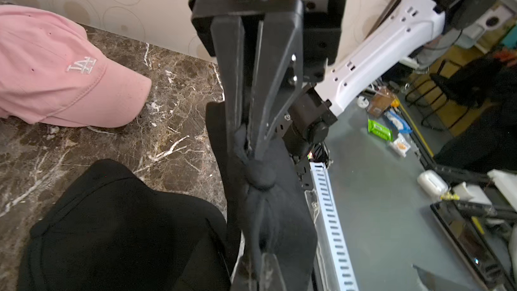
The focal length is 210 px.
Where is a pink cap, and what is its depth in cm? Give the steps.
Pixel: (31, 70)
Opposite edges: (51, 123), (54, 13)
Size in the image = sqrt((54 - 51)^2 + (123 - 13)^2) = 110 px
Actual size ≈ 18.0 cm
Distance from the camera = focal length * actual size / size in the image = 210 * 18.0 / 110 = 34.4 cm
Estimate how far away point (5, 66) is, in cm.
30.1
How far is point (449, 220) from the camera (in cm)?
51.3
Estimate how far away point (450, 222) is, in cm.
51.0
